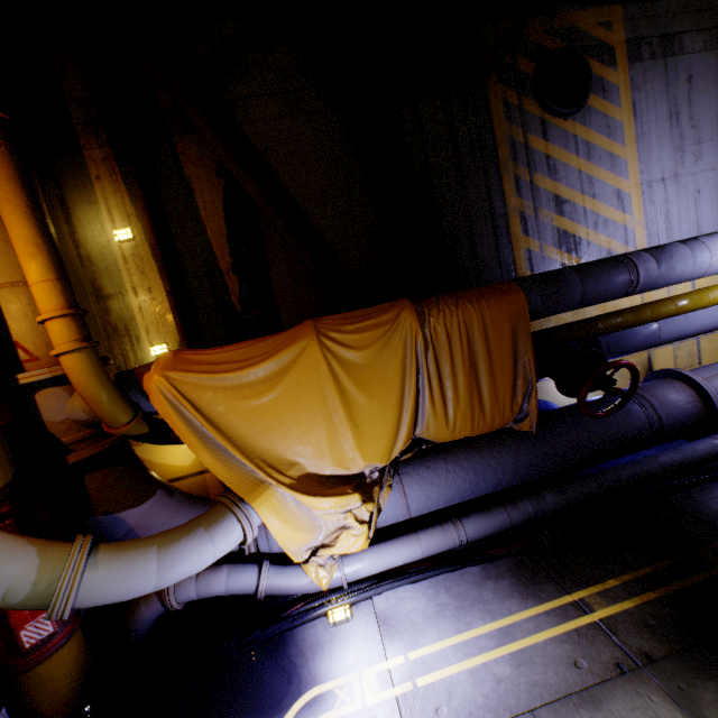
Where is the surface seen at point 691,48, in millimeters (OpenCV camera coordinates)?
(4640, -4327, 5008)

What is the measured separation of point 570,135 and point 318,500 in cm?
565

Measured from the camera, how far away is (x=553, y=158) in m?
4.88

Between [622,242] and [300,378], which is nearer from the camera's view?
[300,378]

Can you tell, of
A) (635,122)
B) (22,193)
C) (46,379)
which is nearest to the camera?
(22,193)

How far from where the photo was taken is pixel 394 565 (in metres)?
3.33

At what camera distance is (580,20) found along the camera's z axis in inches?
186

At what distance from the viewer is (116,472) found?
11.1ft

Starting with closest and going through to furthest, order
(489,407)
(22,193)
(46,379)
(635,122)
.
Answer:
(22,193), (46,379), (489,407), (635,122)

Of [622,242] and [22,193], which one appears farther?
[622,242]

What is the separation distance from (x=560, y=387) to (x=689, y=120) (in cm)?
452

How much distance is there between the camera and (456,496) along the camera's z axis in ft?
12.5

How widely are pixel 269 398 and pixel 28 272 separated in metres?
2.02

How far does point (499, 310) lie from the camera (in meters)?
3.67

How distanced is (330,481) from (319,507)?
0.29 meters

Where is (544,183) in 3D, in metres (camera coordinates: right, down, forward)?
(2.53, -2.40, 4.90)

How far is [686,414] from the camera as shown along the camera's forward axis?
13.6ft

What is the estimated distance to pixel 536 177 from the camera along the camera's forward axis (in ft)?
16.0

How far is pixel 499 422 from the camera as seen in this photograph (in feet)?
12.9

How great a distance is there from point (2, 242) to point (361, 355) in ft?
10.3

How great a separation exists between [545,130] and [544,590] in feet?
17.7

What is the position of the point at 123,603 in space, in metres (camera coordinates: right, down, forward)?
(-2.54, 2.64, 3.88)

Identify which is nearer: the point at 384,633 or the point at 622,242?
the point at 384,633
